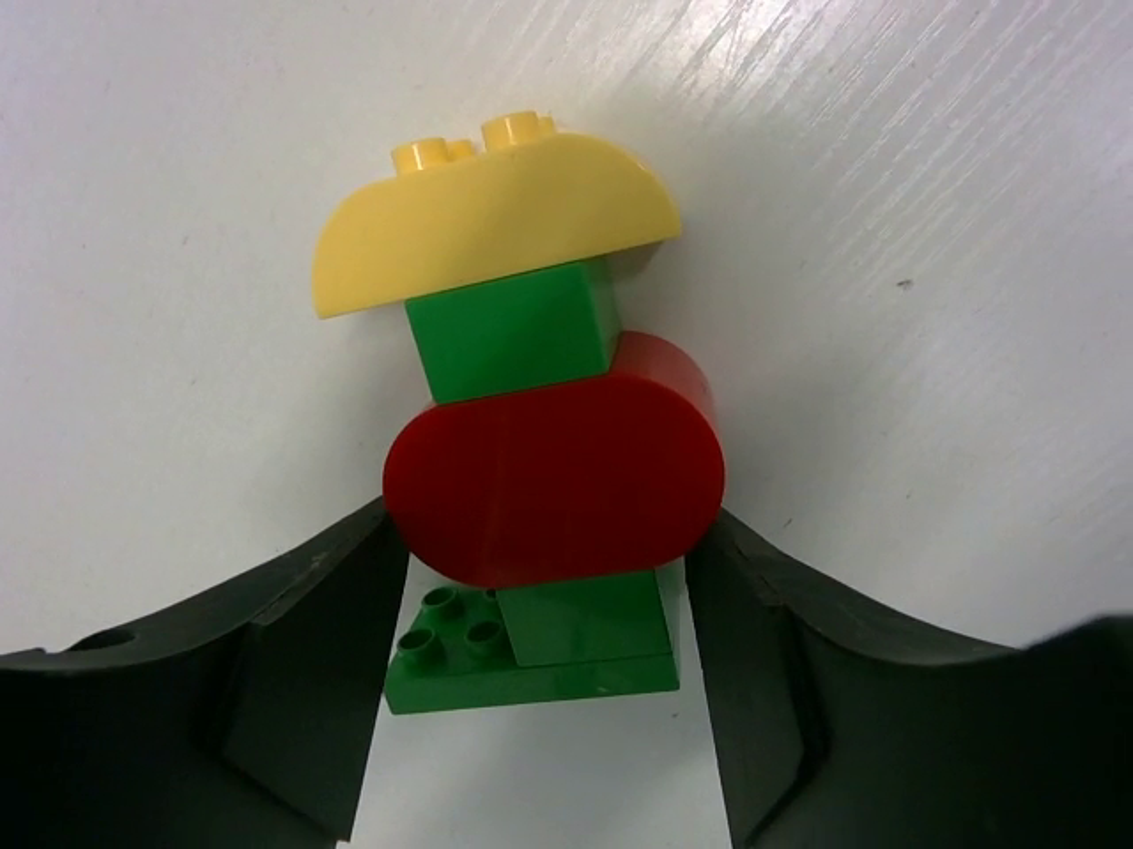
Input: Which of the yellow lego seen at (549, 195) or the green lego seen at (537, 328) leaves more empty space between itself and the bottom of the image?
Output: The yellow lego.
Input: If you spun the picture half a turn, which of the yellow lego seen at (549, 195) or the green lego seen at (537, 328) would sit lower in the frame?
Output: The yellow lego.
